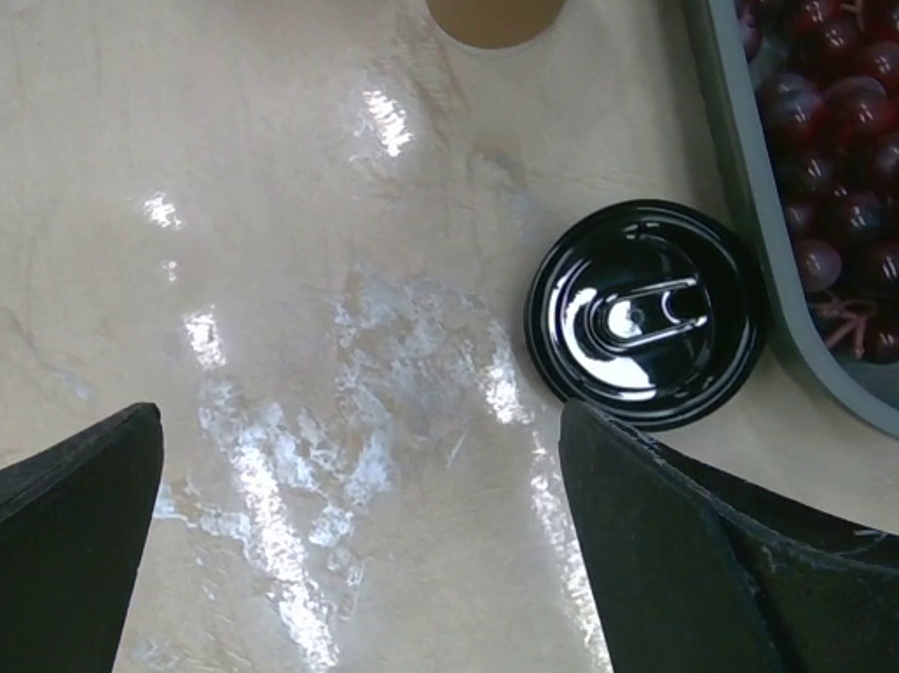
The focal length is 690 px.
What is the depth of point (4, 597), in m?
0.084
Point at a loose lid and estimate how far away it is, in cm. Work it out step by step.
Position in the image: (646, 316)
Endpoints: (526, 315), (749, 315)
Span in pixels = 749 - 526 = 223 px
Real span: about 8.3 cm
Distance = focal length * real span / span in pixels = 690 * 8.3 / 223 = 25.7 cm
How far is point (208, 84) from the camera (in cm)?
33.9
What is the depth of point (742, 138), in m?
0.241
